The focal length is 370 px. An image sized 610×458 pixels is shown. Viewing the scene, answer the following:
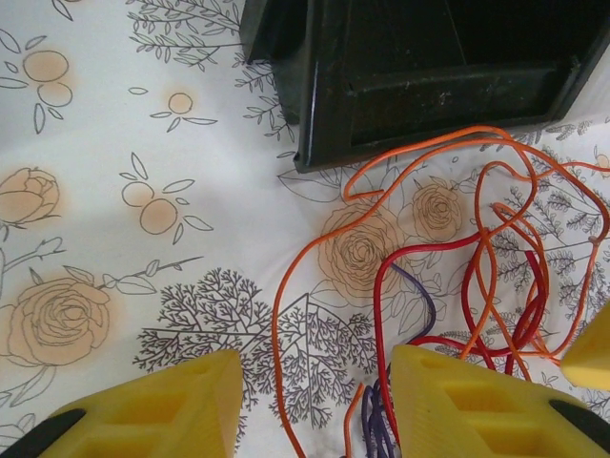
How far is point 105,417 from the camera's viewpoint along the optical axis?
63mm

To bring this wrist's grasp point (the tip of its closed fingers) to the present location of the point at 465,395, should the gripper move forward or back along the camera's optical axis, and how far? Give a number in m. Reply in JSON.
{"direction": "back", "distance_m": 0.022}

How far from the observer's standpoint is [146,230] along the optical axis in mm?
124

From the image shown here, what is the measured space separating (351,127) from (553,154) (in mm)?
145

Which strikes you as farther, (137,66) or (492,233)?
(492,233)

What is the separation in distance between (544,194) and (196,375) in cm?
18.9

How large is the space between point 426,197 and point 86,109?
13.6cm

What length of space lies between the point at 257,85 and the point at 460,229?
108 mm

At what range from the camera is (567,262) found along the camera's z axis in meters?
0.186

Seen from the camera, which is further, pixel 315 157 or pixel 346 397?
pixel 346 397

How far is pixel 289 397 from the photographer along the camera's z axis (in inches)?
5.17

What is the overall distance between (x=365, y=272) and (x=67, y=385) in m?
0.107

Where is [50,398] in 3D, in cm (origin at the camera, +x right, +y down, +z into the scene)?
(-7.6, 5.0, 10.9)

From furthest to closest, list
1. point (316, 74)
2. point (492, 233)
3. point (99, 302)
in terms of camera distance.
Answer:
point (492, 233), point (99, 302), point (316, 74)

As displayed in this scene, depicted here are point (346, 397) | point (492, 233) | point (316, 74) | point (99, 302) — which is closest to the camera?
point (316, 74)

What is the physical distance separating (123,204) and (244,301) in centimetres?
5.2

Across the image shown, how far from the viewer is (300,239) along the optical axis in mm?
142

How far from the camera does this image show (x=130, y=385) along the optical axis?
0.073m

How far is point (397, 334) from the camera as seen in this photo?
0.149 metres

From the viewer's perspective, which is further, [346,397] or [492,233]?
[492,233]

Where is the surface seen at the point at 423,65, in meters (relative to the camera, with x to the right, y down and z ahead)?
(0.053, -0.076, 0.171)

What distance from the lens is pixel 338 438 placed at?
135 millimetres

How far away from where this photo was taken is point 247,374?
0.128 meters

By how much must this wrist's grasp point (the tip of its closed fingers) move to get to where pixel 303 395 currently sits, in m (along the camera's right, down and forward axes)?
(-0.003, 0.025, 0.039)

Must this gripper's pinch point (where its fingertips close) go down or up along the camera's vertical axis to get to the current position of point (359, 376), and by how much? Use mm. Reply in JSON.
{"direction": "down", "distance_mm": 22}

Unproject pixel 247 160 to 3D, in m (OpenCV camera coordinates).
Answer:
(-0.023, -0.026, 0.140)

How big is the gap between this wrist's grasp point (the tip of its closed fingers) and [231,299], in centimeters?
4.7
